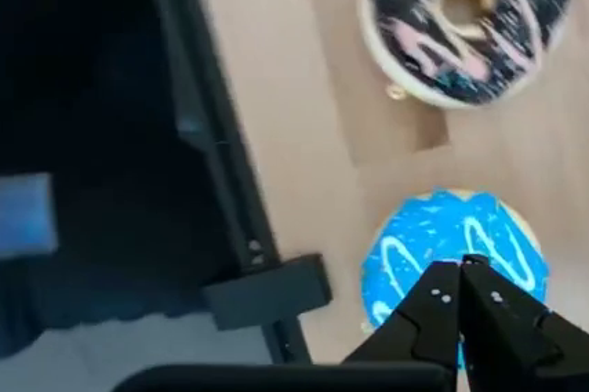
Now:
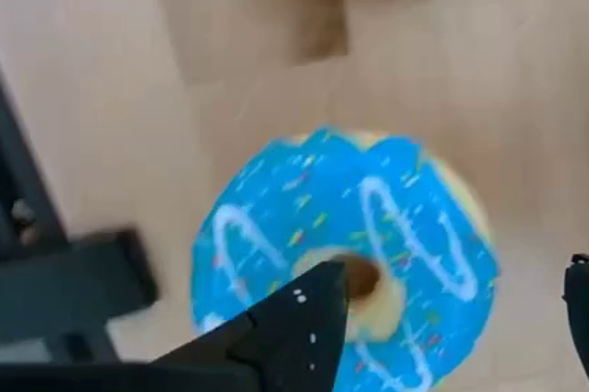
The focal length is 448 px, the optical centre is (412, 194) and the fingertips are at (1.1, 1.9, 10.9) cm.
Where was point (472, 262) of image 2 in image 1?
[531, 265]
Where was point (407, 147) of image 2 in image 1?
[489, 198]
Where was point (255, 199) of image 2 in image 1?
[405, 231]
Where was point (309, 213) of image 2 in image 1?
[435, 238]
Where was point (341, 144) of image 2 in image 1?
[452, 198]
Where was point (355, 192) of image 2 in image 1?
[461, 226]
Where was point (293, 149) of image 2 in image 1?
[424, 202]
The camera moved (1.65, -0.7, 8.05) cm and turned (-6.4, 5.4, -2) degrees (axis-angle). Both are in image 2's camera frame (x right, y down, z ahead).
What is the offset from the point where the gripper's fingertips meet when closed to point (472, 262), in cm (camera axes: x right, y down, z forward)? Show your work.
Same point in image 1: (531, 265)
Lens distortion: small
Corrected for the turn = (531, 265) rotated by (6.4, -5.4, 2) degrees = (484, 217)
Disparity in y = 217 - 262 = -45 px
Pixels from centre = 217 - 194 = 23 px
Depth = (focal length * move down - pixels from centre * move ahead) / disparity = (448 * (-0.7) - 23 * 8.05) / (-45) = (-313.6 - 185.15) / (-45) = -498.75 / (-45) = 11.1 cm
Right of the camera = (x - centre x) * depth / focal length = (472 - 412) * 11.1 / 448 = 1.5 cm
Down from the camera = (y - centre y) * depth / focal length = (262 - 194) * 11.1 / 448 = 1.7 cm
Offset = (right, down, depth) - fingertips = (1.5, 1.7, 11.1) - (1.1, 1.9, 10.9) = (0.4, -0.2, 0.2) cm
Between the fingers? yes
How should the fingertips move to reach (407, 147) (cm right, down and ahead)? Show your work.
Same point in image 1: (489, 198)
Lens distortion: small
Corrected for the turn = (489, 198) rotated by (6.4, -5.4, 2) degrees = (447, 150)
Disparity in x = 447 - 407 = 40 px
Pixels from centre = 447 - 412 = 35 px
Depth = (focal length * move right - pixels from centre * move ahead) / disparity = (448 * 1.65 - 35 * 8.05) / 40 = (739.2 - 281.75) / 40 = 457.45 / 40 = 11.4 cm
Right of the camera = (x - centre x) * depth / focal length = (407 - 412) * 11.4 / 448 = -0.1 cm
Down from the camera = (y - centre y) * depth / focal length = (147 - 194) * 11.4 / 448 = -1.2 cm
Offset = (right, down, depth) - fingertips = (-0.1, -1.2, 11.4) - (1.1, 1.9, 10.9) = (-1.2, -3.1, 0.5) cm
Between the fingers? no
